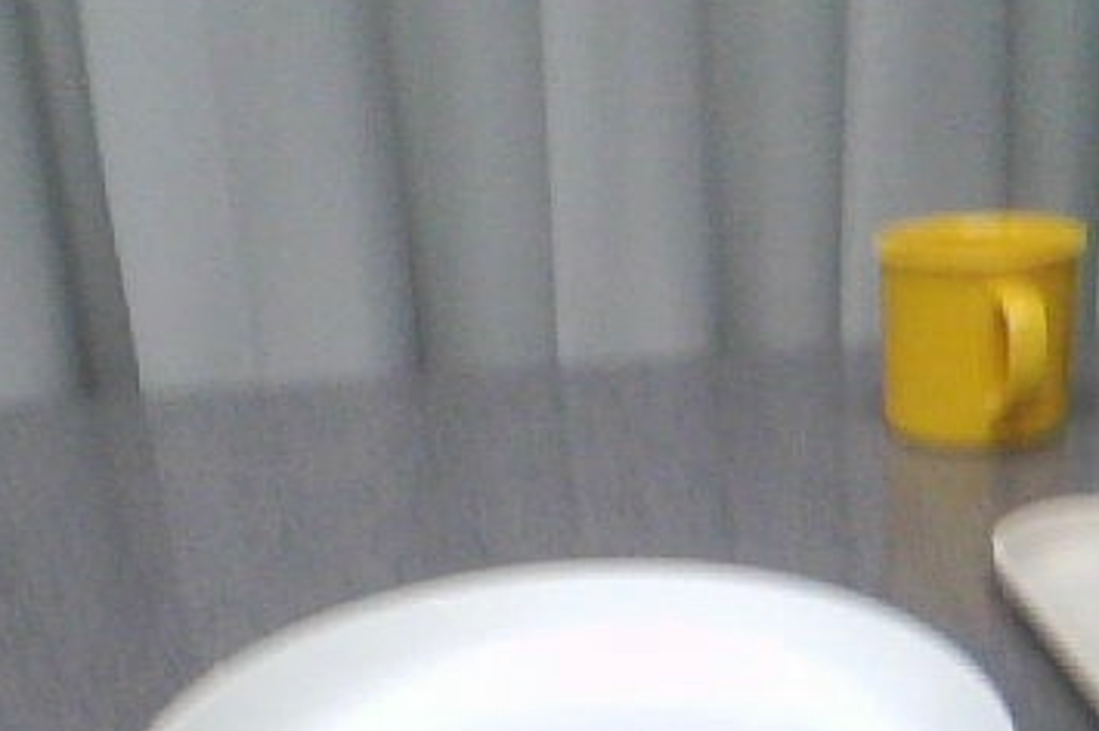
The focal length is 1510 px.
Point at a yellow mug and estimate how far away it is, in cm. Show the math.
Location: (976, 286)
Edges: (883, 329), (1072, 329)
Apparent size = 1072 - 883 = 189 px
Actual size ≈ 6.8 cm
Distance = focal length × actual size / apparent size = 1510 × 6.8 / 189 = 54.3 cm
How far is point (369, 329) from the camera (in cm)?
72.4
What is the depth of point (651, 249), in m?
0.72
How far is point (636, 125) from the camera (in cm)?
69.6
